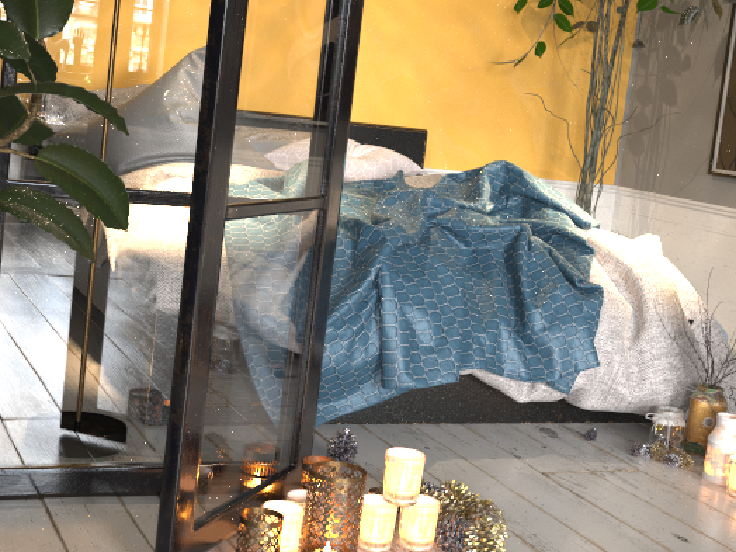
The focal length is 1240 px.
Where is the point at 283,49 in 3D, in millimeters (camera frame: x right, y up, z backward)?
(-160, 427, -2333)

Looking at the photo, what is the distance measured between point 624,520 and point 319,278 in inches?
35.9

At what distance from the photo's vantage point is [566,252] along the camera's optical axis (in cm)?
375

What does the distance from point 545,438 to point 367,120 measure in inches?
96.6

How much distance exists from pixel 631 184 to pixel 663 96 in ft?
1.55

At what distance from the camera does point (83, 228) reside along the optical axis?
1888 mm

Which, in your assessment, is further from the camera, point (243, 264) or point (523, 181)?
point (523, 181)

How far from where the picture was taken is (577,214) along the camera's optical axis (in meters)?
3.93

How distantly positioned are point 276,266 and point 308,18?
49cm

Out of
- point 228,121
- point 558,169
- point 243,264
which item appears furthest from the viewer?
point 558,169

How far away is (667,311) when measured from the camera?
145 inches

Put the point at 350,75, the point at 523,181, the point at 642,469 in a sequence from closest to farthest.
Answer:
the point at 350,75, the point at 642,469, the point at 523,181

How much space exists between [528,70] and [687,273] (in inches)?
47.7

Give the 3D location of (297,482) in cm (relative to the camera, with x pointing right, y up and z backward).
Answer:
(-16, -45, -275)

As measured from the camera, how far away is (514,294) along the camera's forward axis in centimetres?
354

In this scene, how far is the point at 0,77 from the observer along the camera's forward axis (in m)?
2.39

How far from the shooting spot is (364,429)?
134 inches

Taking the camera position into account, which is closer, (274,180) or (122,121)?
(122,121)

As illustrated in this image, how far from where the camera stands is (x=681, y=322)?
3695mm

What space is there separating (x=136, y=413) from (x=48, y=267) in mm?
367

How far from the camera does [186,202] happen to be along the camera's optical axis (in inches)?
102

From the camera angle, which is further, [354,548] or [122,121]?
[354,548]

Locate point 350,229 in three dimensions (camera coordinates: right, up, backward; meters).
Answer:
(-0.05, 0.13, -3.40)
